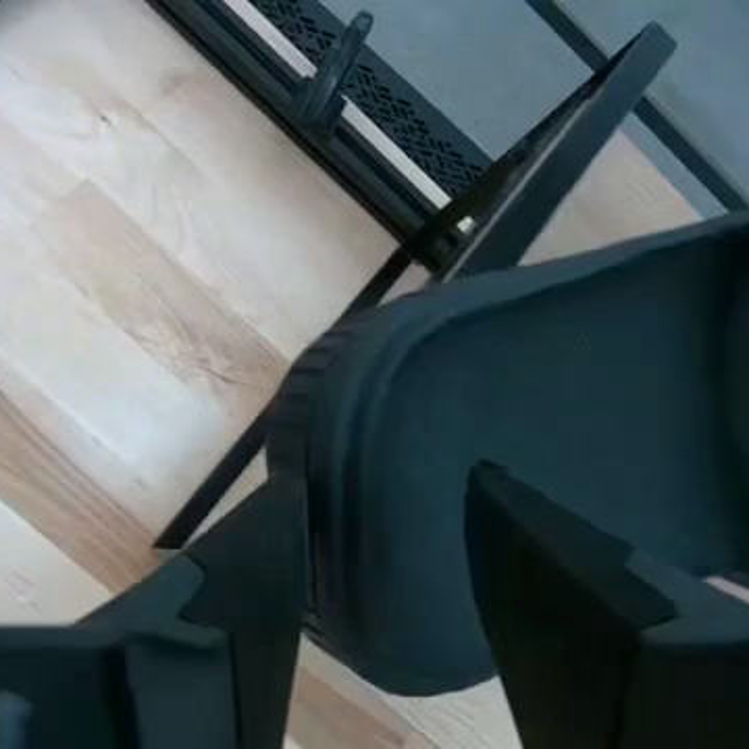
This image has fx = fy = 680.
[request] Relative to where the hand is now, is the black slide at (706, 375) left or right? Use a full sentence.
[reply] For alignment with the black slide at (706, 375), the direction of travel is right.
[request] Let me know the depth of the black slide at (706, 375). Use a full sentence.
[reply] Looking through the camera, the black slide at (706, 375) is about 6.5 in away.
